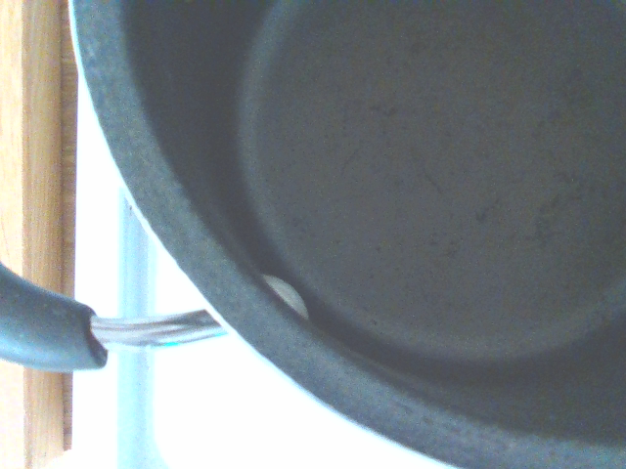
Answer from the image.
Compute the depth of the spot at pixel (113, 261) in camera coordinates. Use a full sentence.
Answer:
The camera is separated from the spot at pixel (113, 261) by 20.7 centimeters.
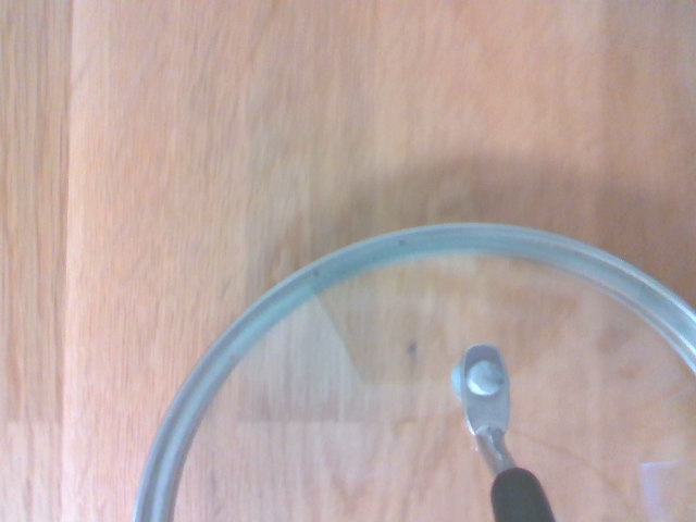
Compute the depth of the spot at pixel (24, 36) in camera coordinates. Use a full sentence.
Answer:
The camera is separated from the spot at pixel (24, 36) by 19.2 centimeters.
